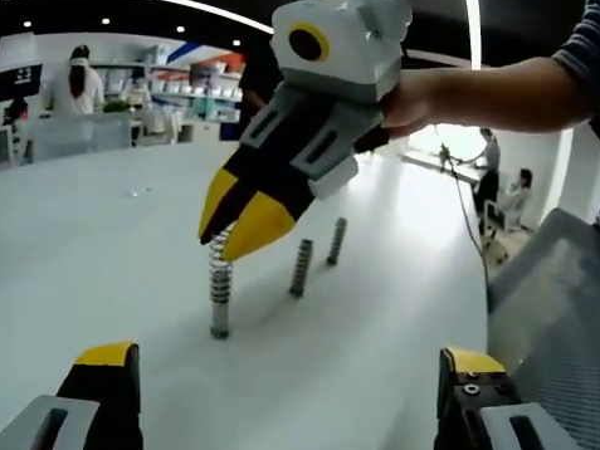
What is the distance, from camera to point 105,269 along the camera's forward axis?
225mm

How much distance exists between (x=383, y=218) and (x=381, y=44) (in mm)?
439

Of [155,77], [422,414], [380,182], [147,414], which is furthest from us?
[155,77]

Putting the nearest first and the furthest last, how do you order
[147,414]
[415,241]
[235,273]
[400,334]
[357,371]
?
1. [147,414]
2. [357,371]
3. [400,334]
4. [235,273]
5. [415,241]

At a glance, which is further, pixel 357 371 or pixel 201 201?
pixel 201 201

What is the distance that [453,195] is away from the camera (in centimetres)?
99.0

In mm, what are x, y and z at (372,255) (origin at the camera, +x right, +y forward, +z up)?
(102, 362, -43)

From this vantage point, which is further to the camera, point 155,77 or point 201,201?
point 155,77

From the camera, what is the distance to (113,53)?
2920 millimetres

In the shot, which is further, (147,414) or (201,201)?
(201,201)

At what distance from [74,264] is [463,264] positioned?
1.795 feet

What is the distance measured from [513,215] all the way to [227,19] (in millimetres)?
5695

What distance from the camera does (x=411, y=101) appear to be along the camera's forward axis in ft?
0.554

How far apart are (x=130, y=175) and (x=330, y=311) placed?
57.0 centimetres

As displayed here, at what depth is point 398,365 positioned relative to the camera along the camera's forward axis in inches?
7.31

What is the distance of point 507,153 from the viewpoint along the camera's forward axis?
341.1 cm

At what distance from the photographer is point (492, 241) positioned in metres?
2.887

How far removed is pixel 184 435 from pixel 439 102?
0.300 meters

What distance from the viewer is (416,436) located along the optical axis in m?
0.123

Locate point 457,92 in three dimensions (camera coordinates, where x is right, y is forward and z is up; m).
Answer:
(0.135, 0.177, 0.113)

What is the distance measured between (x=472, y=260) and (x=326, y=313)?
0.328 metres

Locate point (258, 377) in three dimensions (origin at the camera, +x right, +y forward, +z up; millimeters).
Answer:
(-28, 161, -106)

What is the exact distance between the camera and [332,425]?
0.133m
